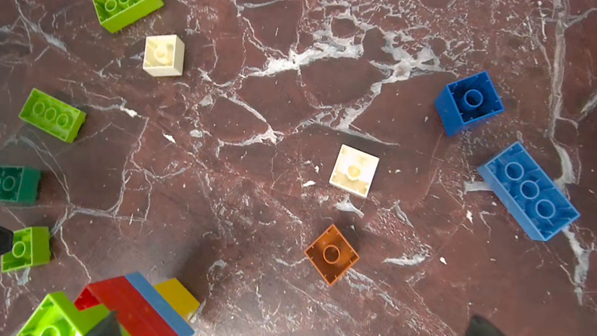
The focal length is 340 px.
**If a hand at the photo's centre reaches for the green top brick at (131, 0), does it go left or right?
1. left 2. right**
1

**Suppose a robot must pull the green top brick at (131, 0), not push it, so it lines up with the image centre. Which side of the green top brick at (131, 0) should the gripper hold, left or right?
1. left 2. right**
2

